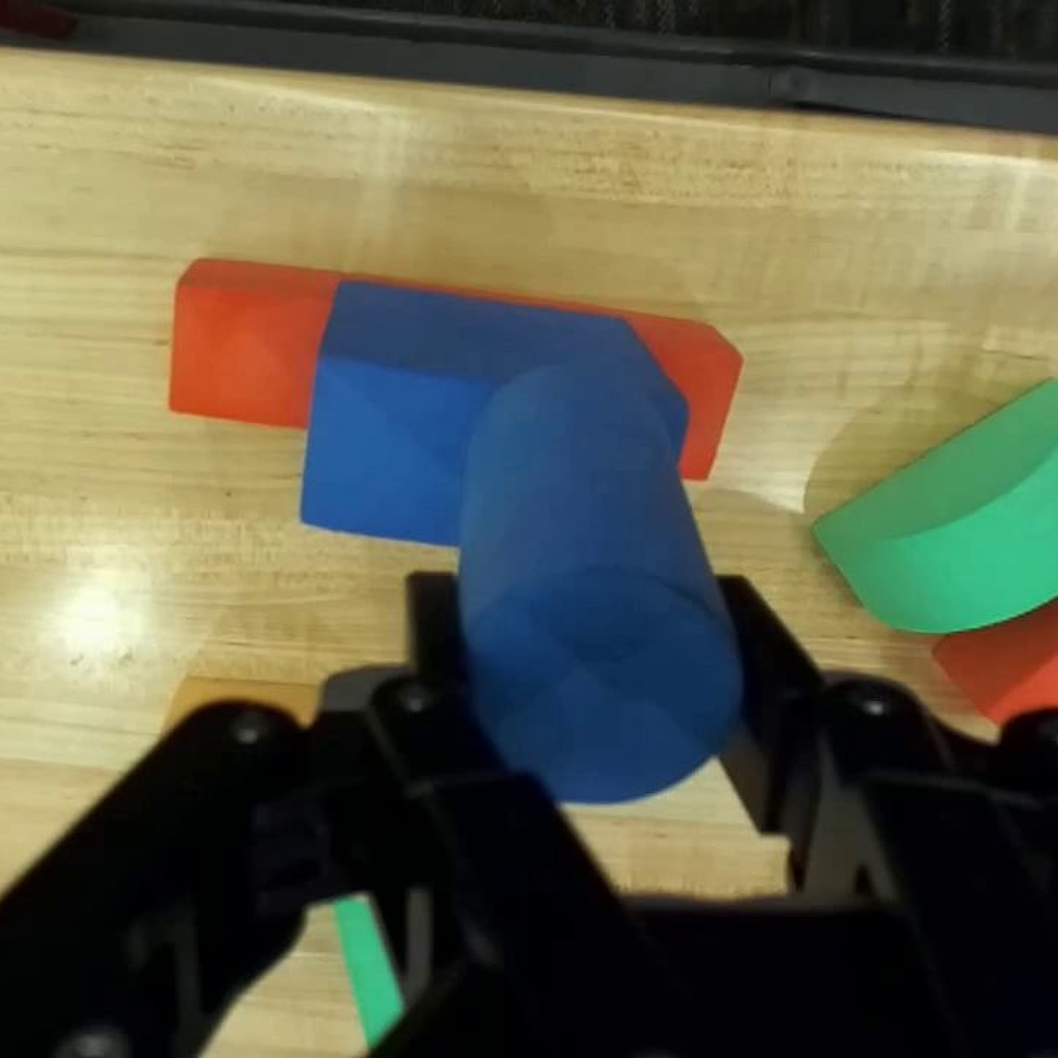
[request] If the green half-round at pixel 983,526 and the blue block at pixel 598,629 swapped places, on which side of the green half-round at pixel 983,526 would the blue block at pixel 598,629 then be in the image, left or right?
[reply] Right
[request] To push the blue block at pixel 598,629 toward the green half-round at pixel 983,526, which side of the blue block at pixel 598,629 does my hand go on, right or left, from the camera's view?
[reply] Left
